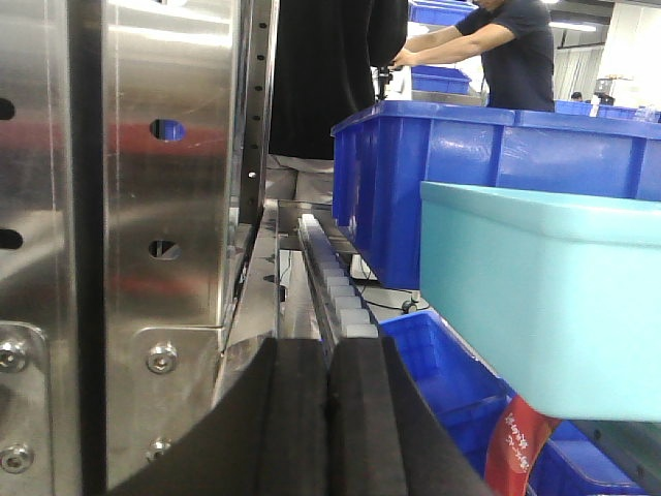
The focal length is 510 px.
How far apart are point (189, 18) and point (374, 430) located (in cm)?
17.2

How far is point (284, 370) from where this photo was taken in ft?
0.322

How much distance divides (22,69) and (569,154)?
1.482ft

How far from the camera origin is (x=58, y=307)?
216 mm

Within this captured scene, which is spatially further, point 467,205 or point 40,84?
point 467,205

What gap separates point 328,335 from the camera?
0.375 m

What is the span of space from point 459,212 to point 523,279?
0.346ft

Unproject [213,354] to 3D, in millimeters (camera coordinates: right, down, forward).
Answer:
(-48, 60, 235)

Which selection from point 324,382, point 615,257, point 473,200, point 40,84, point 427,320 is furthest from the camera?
point 427,320

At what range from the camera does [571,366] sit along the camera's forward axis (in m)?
0.251

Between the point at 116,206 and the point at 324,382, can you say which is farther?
the point at 116,206

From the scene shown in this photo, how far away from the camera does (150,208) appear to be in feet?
0.695

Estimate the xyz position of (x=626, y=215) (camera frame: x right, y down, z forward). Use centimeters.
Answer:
(13.8, -0.4, 23.1)

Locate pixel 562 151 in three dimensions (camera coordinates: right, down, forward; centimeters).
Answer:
(22.8, -6.9, 48.0)

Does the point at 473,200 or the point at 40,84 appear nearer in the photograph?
the point at 40,84

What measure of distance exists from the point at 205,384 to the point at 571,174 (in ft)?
1.324

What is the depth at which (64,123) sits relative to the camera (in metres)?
0.199

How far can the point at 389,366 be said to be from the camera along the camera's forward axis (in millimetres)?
99

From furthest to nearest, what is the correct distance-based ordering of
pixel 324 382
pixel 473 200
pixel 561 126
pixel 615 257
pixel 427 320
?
pixel 427 320
pixel 561 126
pixel 473 200
pixel 615 257
pixel 324 382

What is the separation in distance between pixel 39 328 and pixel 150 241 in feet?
0.195

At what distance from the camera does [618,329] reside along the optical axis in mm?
247

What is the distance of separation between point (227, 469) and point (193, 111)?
0.527ft

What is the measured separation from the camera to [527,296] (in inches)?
10.55
